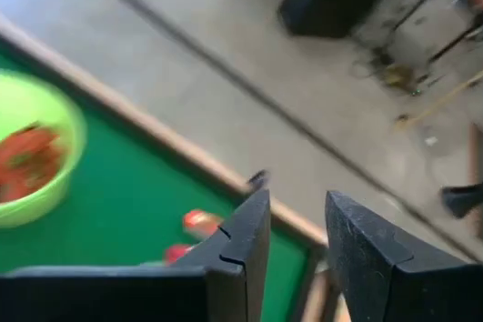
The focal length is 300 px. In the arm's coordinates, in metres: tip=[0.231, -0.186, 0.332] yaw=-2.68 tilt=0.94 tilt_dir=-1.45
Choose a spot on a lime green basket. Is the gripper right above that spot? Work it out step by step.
Lime green basket: pixel (24, 153)
Going straight down, the gripper lands at: (171, 285)
Error right in the picture ≈ -0.191 m
Error up in the picture ≈ 0.125 m
Picture right, in the arm's axes = (cos(yaw), sin(yaw)) = (cos(-2.68), sin(-2.68)) = (-0.895, -0.445)
Picture up, in the arm's axes = (-sin(yaw), cos(yaw)) = (0.445, -0.895)
Move = error right * picture right + error up * picture up = -0.191 * (-0.895, -0.445) + 0.125 * (0.445, -0.895) = (0.227, -0.027) m
Target = tip + move = (0.231, -0.186) + (0.227, -0.027) = (0.458, -0.213) m
Distance to move = sqrt(0.227^2 + (-0.027)^2) = 0.229 m
Lined up (within 0.02 m)? 0.229 >= 0.02, so no
